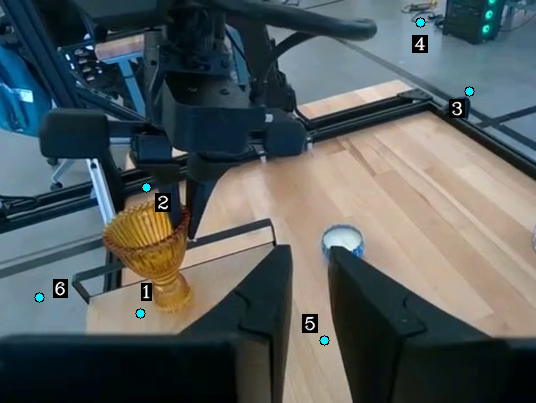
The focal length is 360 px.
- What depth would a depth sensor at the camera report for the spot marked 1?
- 351 mm
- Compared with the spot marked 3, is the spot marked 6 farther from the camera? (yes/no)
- No
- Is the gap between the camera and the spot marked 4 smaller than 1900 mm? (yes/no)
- No
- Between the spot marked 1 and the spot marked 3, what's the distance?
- 2943 mm
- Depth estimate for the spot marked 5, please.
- 454 mm
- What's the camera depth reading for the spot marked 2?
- 765 mm
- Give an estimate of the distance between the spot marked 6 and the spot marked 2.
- 1308 mm
